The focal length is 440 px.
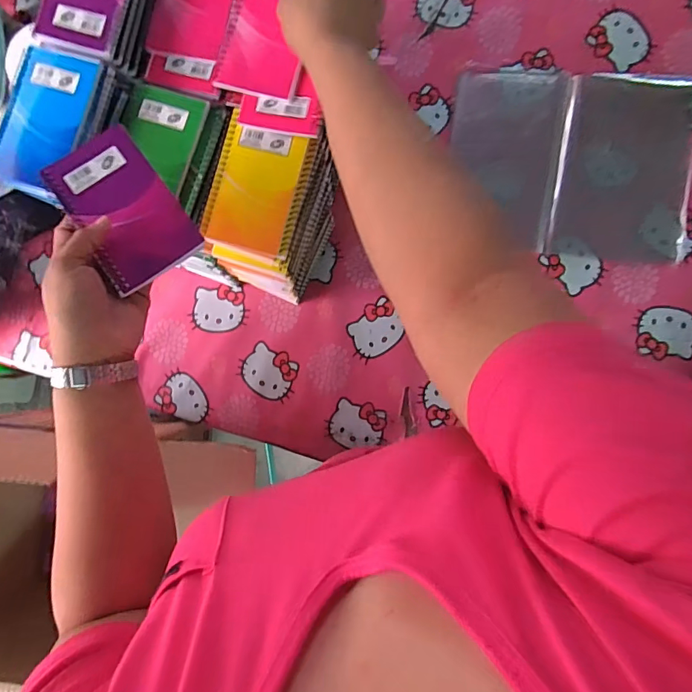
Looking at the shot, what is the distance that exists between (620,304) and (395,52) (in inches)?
18.97

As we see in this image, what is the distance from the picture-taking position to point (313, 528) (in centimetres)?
25.8

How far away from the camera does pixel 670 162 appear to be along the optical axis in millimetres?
656

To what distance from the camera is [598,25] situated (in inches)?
26.55

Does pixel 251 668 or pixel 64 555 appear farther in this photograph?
pixel 64 555

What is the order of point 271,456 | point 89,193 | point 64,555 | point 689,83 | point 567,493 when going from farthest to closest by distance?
point 271,456 > point 689,83 > point 89,193 > point 64,555 > point 567,493

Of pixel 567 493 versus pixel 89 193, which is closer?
pixel 567 493

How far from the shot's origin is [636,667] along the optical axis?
12.5cm

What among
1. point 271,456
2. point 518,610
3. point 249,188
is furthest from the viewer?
point 271,456

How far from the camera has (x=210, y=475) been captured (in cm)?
52.2

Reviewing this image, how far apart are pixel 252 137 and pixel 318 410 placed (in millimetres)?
370

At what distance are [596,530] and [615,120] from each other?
2.238ft

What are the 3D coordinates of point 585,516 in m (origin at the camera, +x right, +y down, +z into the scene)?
(0.088, 0.064, 0.171)

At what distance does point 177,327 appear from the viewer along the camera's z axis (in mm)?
659

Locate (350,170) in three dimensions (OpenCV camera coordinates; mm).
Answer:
(1, -127, 331)

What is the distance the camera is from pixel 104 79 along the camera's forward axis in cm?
42.3

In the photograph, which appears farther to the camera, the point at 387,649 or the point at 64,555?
the point at 64,555

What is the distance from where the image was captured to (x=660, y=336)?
65.5 cm

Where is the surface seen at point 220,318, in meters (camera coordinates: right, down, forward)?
(-0.194, -0.040, 0.661)

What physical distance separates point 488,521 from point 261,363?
0.497 meters

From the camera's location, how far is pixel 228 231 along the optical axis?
1.425 feet

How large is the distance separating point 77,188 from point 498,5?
0.650 metres

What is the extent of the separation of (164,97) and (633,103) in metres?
0.618
